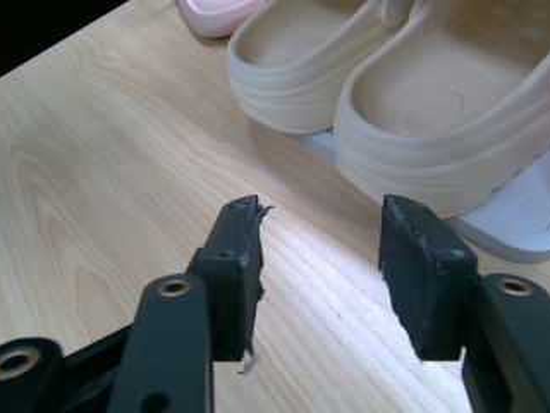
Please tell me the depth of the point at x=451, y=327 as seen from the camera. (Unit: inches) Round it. 3 in.
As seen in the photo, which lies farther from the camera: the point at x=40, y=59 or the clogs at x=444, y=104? The point at x=40, y=59.
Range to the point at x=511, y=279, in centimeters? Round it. 7 cm.
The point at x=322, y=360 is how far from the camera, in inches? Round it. 7 in.
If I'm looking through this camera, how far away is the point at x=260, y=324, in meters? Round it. 0.19 m.
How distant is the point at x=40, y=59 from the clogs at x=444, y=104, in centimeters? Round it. 45 cm.
